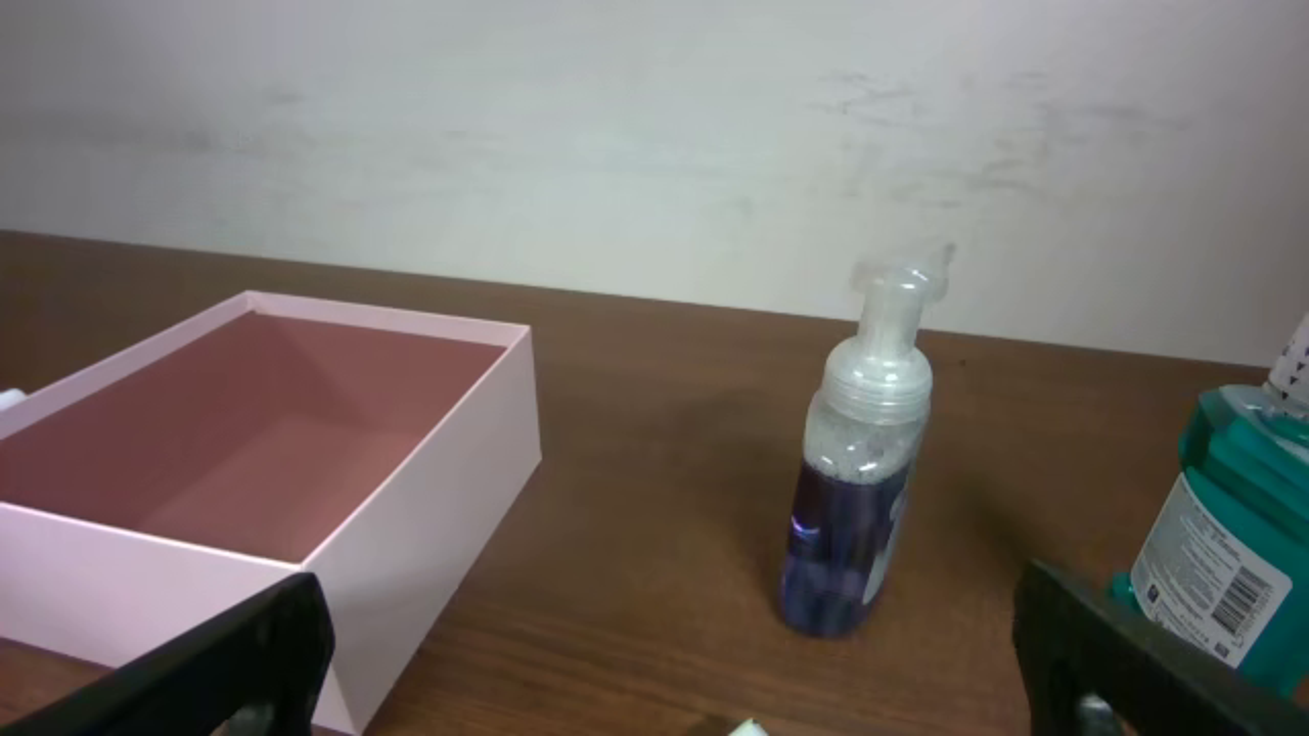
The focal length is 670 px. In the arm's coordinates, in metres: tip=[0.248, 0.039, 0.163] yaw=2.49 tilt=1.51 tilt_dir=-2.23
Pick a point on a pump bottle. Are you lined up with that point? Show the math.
Pump bottle: at (855, 481)
Going straight down, the gripper lands: below the picture
Error right in the picture ≈ 0.081 m
Error up in the picture ≈ 0.139 m
Picture right, in the arm's axes = (cos(yaw), sin(yaw)) = (cos(2.49), sin(2.49)) = (-0.795, 0.606)
Picture up, in the arm's axes = (-sin(yaw), cos(yaw)) = (-0.606, -0.795)
Move = error right × picture right + error up × picture up = 0.081 × (-0.795, 0.606) + 0.139 × (-0.606, -0.795) = (-0.149, -0.061) m
New position = tip + move = (0.248, 0.039) + (-0.149, -0.061) = (0.099, -0.022) m
Distance to move = √((-0.149)² + (-0.061)²) = 0.161 m
Lined up (within 0.02 m)? 0.161 ≥ 0.02, so no
